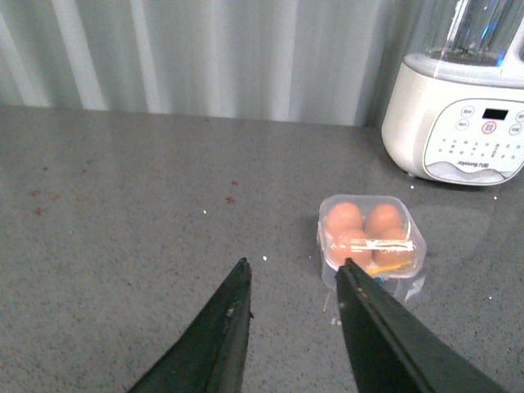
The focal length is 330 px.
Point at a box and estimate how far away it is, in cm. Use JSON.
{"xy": [370, 229], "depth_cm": 36.0}
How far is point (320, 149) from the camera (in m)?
0.645
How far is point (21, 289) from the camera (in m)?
0.324
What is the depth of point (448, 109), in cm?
45.2
